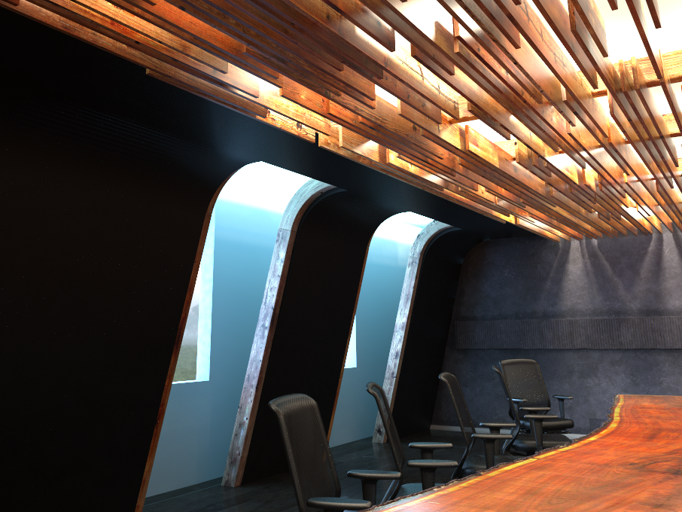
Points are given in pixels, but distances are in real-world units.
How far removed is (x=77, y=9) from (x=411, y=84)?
5.98 feet

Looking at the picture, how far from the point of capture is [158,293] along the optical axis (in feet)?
19.1

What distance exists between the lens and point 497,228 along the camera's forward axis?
985cm

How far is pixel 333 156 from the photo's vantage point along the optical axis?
5.68m

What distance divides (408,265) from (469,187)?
382 cm

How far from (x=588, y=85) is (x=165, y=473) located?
5572mm

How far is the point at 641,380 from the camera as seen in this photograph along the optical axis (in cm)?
988

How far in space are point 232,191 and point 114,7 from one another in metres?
5.44

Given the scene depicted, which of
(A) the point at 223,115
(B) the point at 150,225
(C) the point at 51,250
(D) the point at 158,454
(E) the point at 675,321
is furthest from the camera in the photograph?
(E) the point at 675,321

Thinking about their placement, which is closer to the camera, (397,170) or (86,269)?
(86,269)

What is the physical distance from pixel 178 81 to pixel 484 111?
1.91 metres

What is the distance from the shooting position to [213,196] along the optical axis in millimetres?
6123

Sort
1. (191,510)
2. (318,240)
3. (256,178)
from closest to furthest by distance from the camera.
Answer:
(191,510)
(318,240)
(256,178)

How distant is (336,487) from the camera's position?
3.72 m

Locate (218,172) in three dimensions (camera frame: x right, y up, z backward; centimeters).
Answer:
(-110, 74, -587)

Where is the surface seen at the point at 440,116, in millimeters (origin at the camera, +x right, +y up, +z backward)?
(678, 943, -4400)

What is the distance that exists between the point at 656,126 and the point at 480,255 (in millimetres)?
6820

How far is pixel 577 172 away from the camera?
6406 mm

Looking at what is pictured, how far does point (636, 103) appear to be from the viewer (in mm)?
4167

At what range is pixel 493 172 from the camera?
5974 mm

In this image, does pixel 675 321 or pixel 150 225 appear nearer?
pixel 150 225

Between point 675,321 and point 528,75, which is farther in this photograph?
point 675,321

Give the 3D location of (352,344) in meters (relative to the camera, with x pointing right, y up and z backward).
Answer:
(0.18, -1.36, -10.64)
